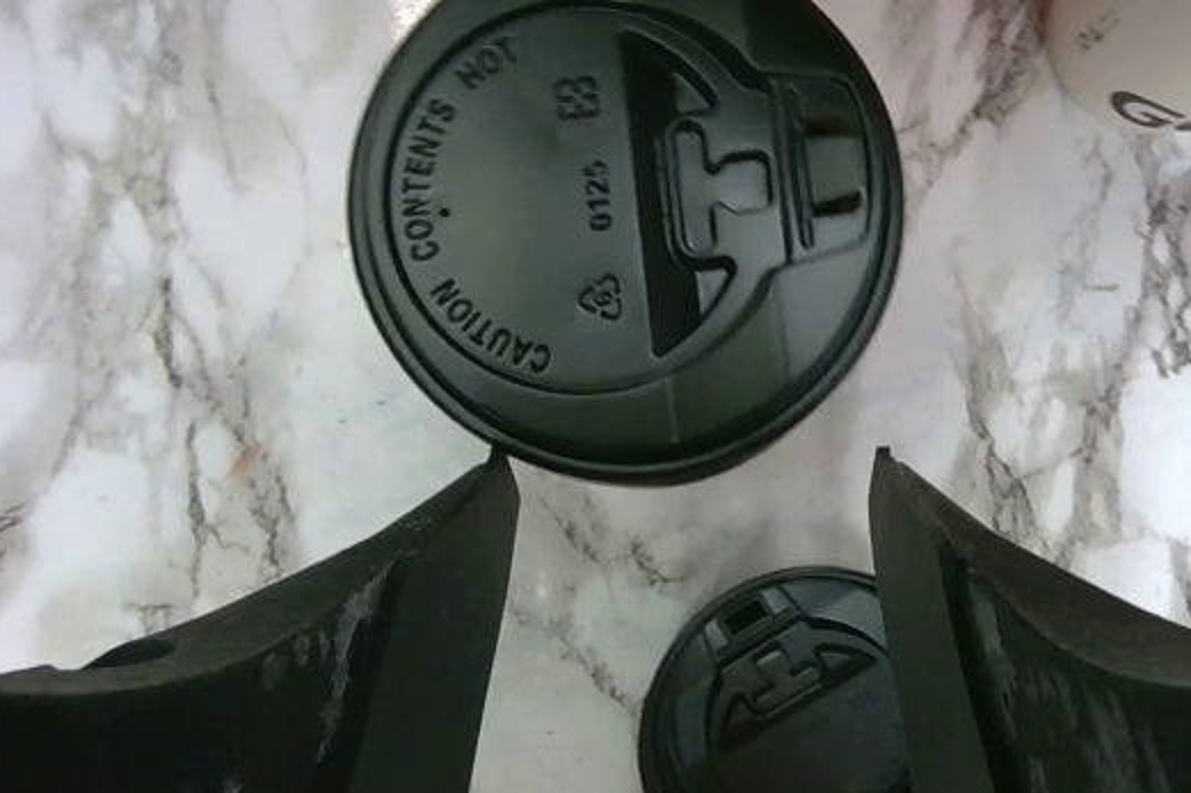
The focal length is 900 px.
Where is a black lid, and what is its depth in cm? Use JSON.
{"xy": [625, 177], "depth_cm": 13.4}
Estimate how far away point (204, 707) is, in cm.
6.3
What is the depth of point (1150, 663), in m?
0.068
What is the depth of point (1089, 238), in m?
0.261
